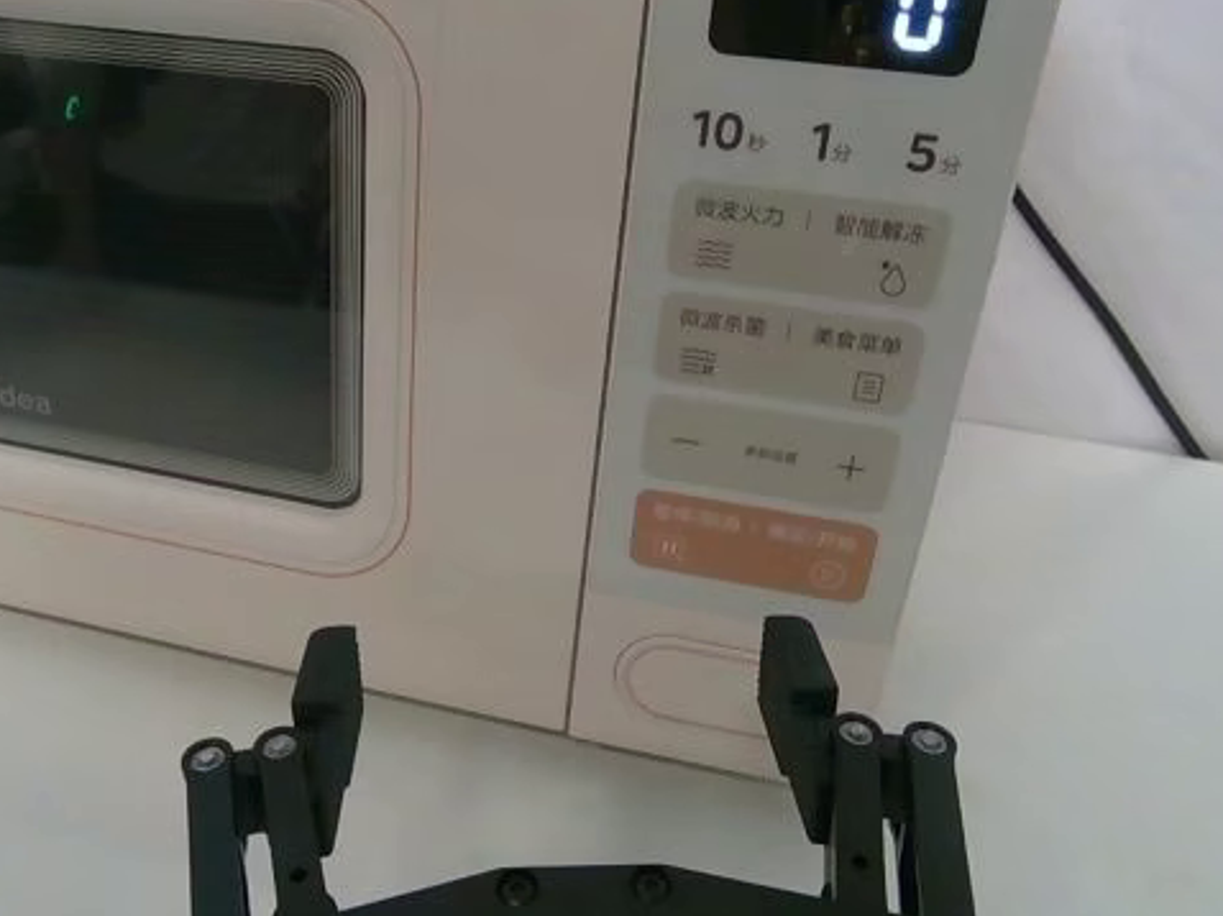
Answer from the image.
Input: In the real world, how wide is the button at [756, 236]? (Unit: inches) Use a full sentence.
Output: Side to side, the width of the button at [756, 236] is about 0.8in.
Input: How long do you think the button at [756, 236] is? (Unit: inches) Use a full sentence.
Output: The longest side of the button at [756, 236] is approximately 2.3in.
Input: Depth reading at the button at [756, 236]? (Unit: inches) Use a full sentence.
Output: The button at [756, 236] is at a depth of 8.7in.
